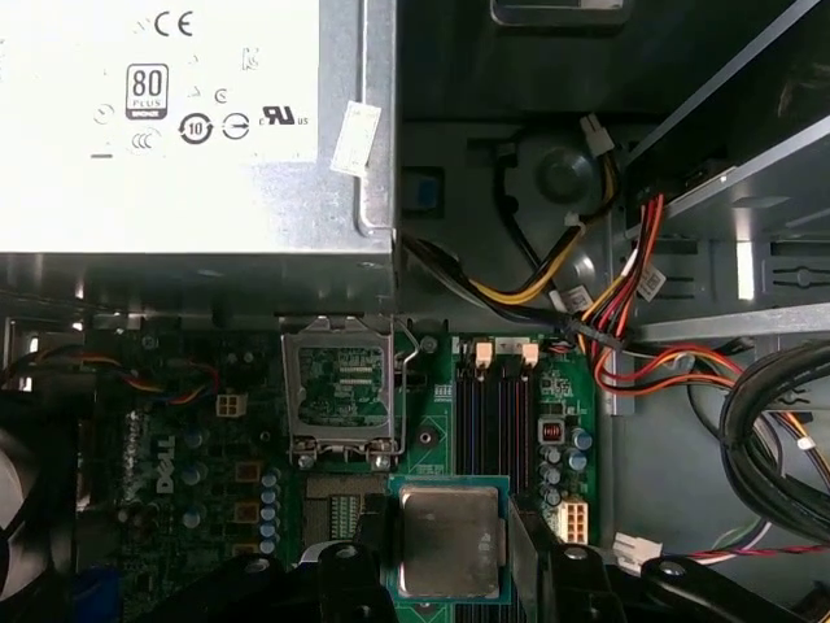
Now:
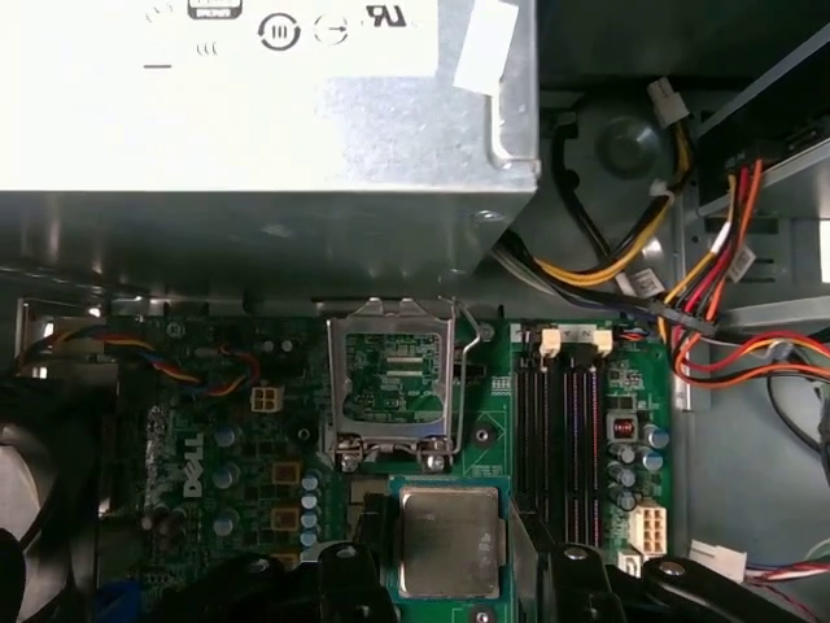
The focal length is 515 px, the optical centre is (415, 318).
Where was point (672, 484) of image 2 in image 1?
[598, 482]
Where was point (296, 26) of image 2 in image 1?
[209, 124]
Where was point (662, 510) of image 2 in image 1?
[584, 505]
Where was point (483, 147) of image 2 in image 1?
[351, 218]
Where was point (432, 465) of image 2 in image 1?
[380, 464]
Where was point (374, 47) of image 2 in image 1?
[269, 140]
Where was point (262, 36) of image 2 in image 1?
[183, 132]
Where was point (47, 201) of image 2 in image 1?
[18, 257]
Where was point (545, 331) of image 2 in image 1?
[479, 344]
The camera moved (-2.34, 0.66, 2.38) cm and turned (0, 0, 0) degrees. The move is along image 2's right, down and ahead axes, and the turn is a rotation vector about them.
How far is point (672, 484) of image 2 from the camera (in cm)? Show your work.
Same point in image 1: (598, 482)
Lens distortion: small
With the camera's turn undone = (598, 482) rotated by (0, 0, 0) degrees = (598, 482)
Parallax in x = 598 − 672 = -74 px
Pixels from centre = 598 − 415 = 183 px
Depth = (focal length × move right − pixels from centre × move ahead) ÷ parallax = (515 × (-2.34) − 183 × 2.38) ÷ (-74) = (-1205.1 − 435.54) ÷ (-74) = -1640.64 ÷ (-74) = 22.2 cm
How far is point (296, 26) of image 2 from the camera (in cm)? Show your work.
Same point in image 1: (209, 124)
Lens distortion: small
With the camera's turn undone = (209, 124) rotated by (0, 0, 0) degrees = (209, 124)
Parallax in y = 124 − 26 = 98 px
Pixels from centre = 124 − 318 = -194 px
Depth = (focal length × move down − pixels from centre × move ahead) ÷ parallax = (515 × 0.66 − (-194) × 2.38) ÷ 98 = (339.9 − (-461.72)) ÷ 98 = 801.62 ÷ 98 = 8.2 cm
